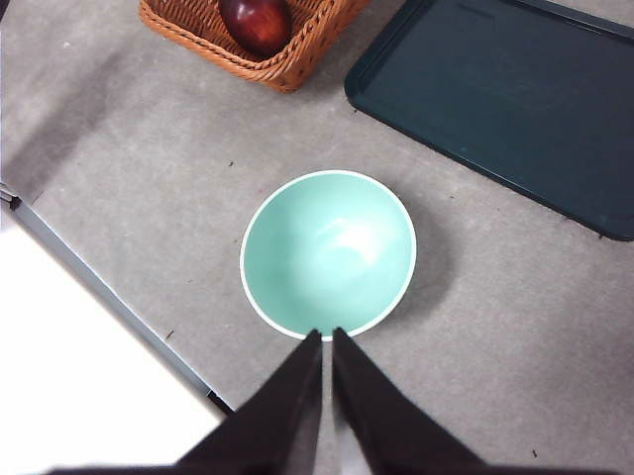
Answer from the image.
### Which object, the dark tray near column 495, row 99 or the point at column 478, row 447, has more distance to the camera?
the dark tray near column 495, row 99

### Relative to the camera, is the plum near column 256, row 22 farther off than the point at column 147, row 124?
no

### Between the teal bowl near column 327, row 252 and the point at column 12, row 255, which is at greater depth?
the point at column 12, row 255

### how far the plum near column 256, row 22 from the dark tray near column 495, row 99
214 millimeters

